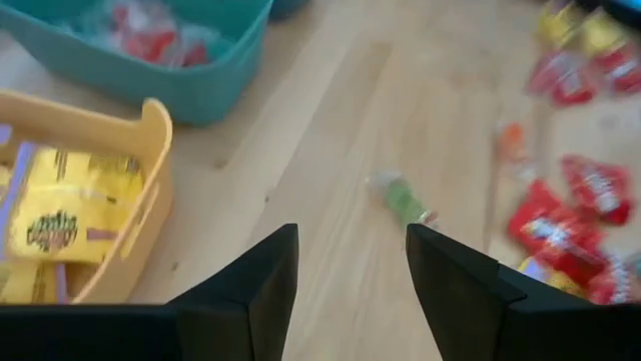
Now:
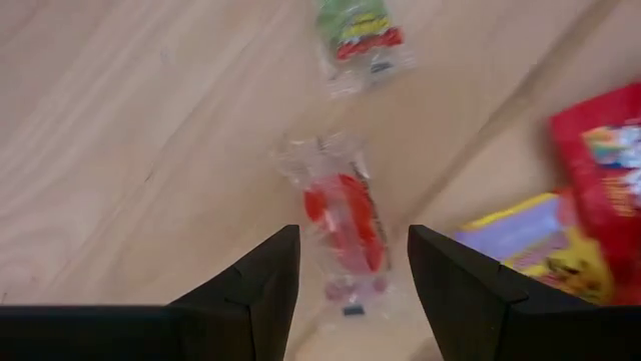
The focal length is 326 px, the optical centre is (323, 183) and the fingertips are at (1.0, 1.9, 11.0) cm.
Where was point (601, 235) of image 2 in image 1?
[561, 267]
